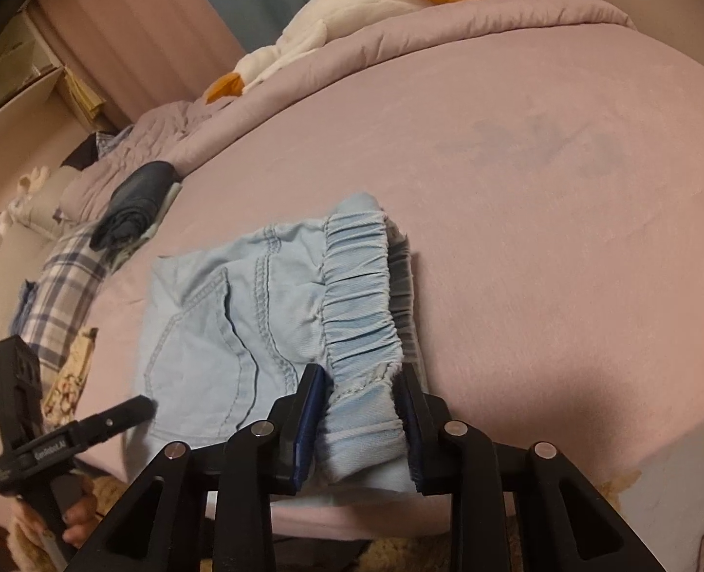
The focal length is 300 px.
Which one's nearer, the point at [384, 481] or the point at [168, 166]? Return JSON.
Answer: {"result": "point at [384, 481]"}
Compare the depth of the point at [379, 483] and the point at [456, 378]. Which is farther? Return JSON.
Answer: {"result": "point at [456, 378]"}
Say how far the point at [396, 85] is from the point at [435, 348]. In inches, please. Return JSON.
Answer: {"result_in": 15.1}
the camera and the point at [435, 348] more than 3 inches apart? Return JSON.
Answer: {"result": true}
